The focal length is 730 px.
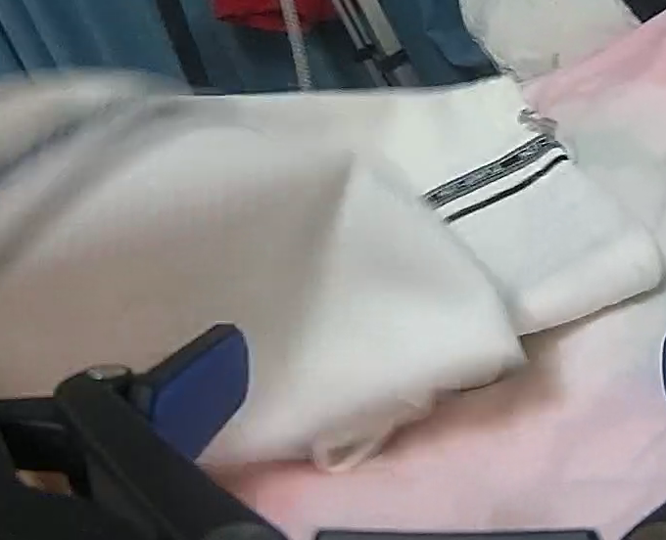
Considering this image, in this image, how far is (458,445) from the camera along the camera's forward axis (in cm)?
29.1

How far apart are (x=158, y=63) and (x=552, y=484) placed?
1.687m

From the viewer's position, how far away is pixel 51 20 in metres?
1.761

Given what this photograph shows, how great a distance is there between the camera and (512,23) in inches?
38.28

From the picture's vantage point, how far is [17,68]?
186.9 centimetres

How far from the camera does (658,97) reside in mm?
401

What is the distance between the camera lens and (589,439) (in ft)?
0.841

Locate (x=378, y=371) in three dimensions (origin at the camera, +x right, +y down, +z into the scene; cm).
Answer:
(1.7, 4.0, 28.4)

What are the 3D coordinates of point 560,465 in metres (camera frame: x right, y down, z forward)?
(0.082, 0.074, 0.256)

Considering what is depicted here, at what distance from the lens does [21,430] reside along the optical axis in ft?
0.297

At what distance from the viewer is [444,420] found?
304 millimetres

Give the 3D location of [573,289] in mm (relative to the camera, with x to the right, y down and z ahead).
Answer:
(100, 9, 295)

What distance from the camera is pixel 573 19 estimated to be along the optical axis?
2.968 feet
